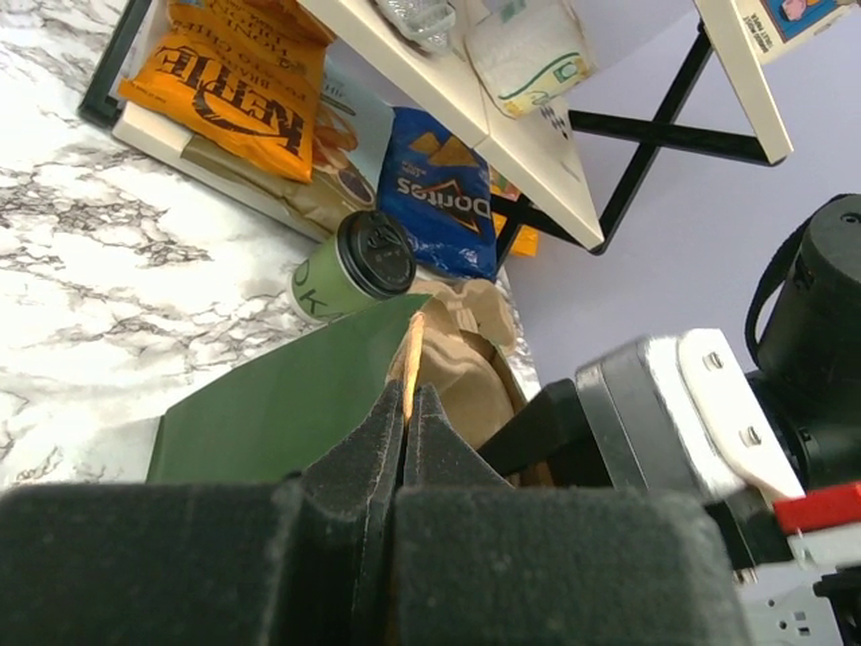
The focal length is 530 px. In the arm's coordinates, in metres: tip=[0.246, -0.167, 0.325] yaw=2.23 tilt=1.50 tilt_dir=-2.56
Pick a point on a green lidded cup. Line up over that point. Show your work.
Green lidded cup: pixel (353, 265)
Where the gripper would land: (52, 549)
Offset right in the image ≈ 0.119 m
Offset up in the image ≈ 0.237 m
Image right, in the arm's axes = (cos(yaw), sin(yaw)) = (cos(2.23), sin(2.23)) = (-0.612, 0.790)
Image up, in the arm's axes = (-sin(yaw), cos(yaw)) = (-0.790, -0.612)
Move = offset right × image right + offset up × image up = 0.119 × (-0.612, 0.790) + 0.237 × (-0.790, -0.612) = (-0.260, -0.051) m
New position = tip + move = (0.246, -0.167) + (-0.260, -0.051) = (-0.014, -0.218) m
Length of the move = √((-0.260)² + (-0.051)²) = 0.265 m
Lined up already (within 0.02 m)? 0.265 ≥ 0.02, so no
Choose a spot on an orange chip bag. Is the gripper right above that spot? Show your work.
Orange chip bag: pixel (236, 81)
Where the gripper would land: (52, 549)
Offset right in the image ≈ -0.015 m (measured parallel to the ground, though from here the point appears right of the landing spot)
Offset up in the image ≈ 0.390 m
Image right, in the arm's axes = (cos(yaw), sin(yaw)) = (cos(2.23), sin(2.23)) = (-0.612, 0.790)
Image up, in the arm's axes = (-sin(yaw), cos(yaw)) = (-0.790, -0.612)
Move = offset right × image right + offset up × image up = -0.015 × (-0.612, 0.790) + 0.390 × (-0.790, -0.612) = (-0.299, -0.251) m
New position = tip + move = (0.246, -0.167) + (-0.299, -0.251) = (-0.053, -0.418) m
Length of the move = √((-0.299)² + (-0.251)²) = 0.390 m
Lined up (within 0.02 m)? 0.390 ≥ 0.02, so no
